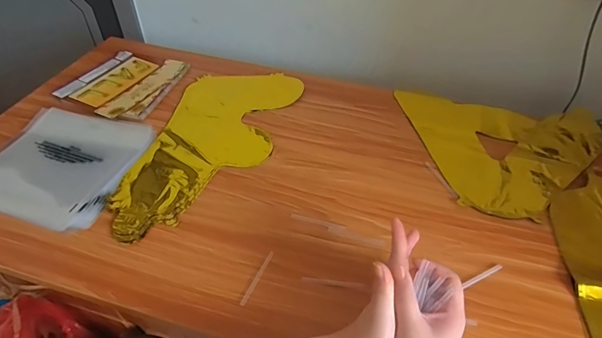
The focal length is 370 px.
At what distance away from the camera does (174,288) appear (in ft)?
1.47

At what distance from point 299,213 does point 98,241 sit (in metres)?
0.27

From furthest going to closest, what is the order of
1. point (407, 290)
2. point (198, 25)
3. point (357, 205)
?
point (198, 25) > point (357, 205) > point (407, 290)

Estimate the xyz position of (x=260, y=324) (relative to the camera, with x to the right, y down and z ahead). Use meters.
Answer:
(-0.047, 0.180, 0.424)

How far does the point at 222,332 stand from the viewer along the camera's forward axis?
0.42 meters

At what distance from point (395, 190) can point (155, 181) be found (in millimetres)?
369

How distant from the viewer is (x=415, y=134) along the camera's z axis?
663mm

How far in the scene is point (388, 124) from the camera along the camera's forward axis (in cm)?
68.0

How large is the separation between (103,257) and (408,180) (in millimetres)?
451

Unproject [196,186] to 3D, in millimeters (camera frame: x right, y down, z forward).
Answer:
(-161, 26, 562)

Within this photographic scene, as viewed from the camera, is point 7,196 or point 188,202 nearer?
point 188,202

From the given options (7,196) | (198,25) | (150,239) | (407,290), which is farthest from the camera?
(198,25)

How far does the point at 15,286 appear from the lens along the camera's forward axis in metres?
0.56

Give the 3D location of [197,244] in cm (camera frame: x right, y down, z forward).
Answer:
(-14.0, 10.2, 49.5)

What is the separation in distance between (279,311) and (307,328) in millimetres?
37

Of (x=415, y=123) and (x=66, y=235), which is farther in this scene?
(x=415, y=123)

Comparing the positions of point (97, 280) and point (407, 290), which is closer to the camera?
point (407, 290)

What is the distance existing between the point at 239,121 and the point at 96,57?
0.38 m

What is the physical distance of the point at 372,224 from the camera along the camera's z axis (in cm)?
52.6

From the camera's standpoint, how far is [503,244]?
50.8 centimetres

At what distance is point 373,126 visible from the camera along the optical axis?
0.68 metres

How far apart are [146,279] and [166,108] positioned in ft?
1.20

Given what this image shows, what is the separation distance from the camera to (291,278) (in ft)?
1.51
